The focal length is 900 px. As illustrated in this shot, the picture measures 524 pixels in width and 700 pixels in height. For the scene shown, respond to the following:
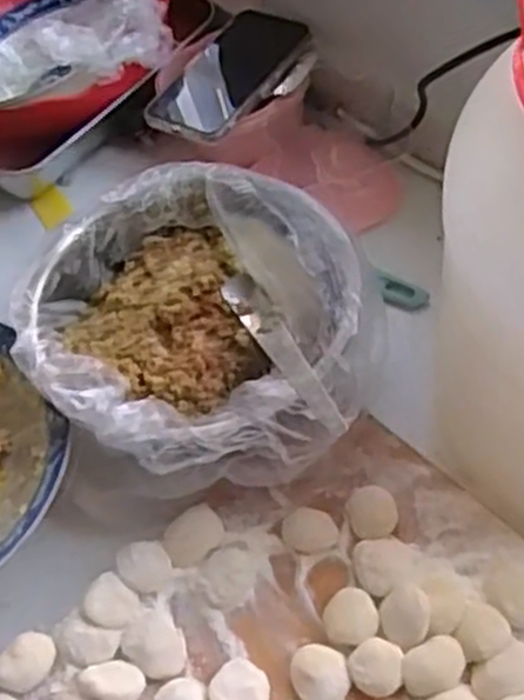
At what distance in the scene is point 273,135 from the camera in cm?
68.9

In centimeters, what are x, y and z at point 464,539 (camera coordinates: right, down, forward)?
(11.3, 10.4, 50.3)

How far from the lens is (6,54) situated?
75.2cm

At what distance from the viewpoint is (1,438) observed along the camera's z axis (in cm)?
58.1

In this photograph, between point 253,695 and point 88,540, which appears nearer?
point 253,695

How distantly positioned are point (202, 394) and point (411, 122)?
277 millimetres

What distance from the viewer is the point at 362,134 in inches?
28.36

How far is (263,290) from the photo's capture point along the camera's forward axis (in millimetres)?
568

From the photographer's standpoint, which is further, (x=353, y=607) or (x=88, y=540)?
(x=88, y=540)

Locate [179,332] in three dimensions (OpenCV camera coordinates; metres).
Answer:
(-0.050, -0.012, 0.559)

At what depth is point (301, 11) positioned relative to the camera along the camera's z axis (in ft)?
2.362

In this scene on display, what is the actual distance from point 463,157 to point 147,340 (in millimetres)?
234

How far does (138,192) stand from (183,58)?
198 mm

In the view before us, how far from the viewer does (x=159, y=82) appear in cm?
73.5

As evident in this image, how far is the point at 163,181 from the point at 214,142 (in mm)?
72

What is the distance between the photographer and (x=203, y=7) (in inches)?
30.73

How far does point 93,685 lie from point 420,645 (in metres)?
0.167

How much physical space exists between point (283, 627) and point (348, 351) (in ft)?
0.505

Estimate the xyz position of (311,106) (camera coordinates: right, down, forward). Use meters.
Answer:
(0.041, -0.198, 0.722)

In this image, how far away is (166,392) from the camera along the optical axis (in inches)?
20.66
